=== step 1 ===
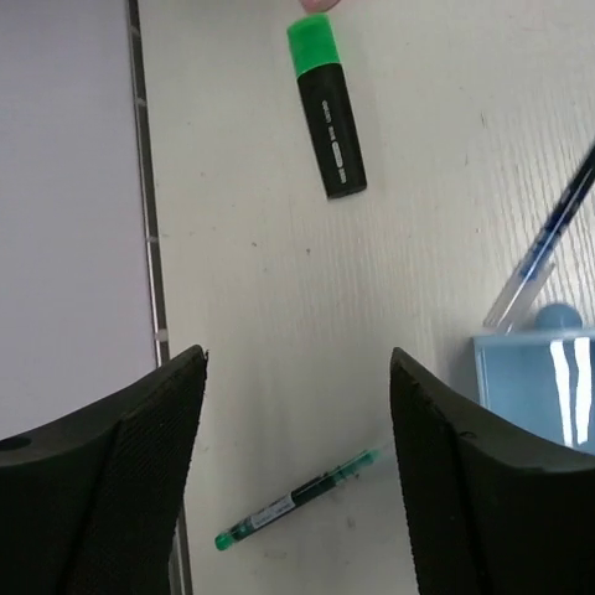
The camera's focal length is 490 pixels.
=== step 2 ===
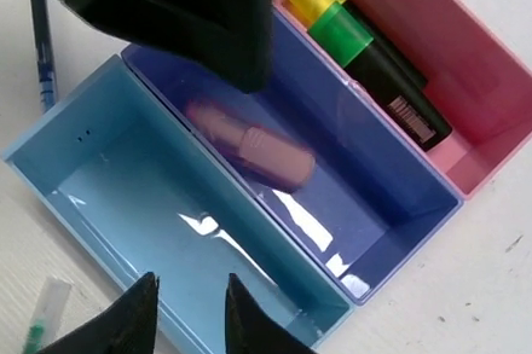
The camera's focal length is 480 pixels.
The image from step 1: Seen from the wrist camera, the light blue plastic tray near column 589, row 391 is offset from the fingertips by 5.5in to the right.
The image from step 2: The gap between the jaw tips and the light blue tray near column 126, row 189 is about 6.1in.
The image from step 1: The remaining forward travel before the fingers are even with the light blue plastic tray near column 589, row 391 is 1.4in.
